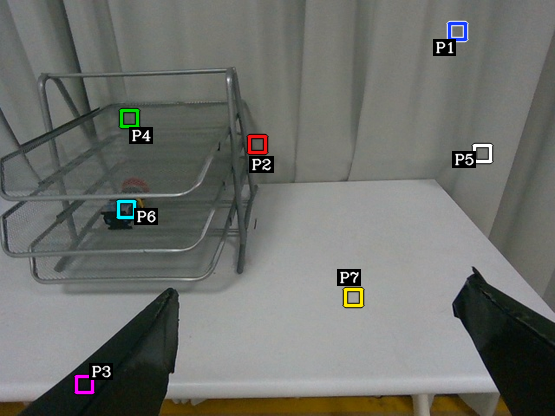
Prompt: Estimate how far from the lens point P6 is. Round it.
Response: 53 cm.

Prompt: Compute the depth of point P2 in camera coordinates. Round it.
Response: 68 cm.

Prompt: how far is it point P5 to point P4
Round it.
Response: 67 cm.

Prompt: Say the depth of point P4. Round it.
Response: 65 cm.

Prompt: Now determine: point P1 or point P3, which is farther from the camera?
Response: Point P1.

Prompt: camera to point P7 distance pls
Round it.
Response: 45 cm.

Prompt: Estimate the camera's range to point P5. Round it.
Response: 65 cm.

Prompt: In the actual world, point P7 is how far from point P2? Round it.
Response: 36 cm.

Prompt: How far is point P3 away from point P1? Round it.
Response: 69 cm.

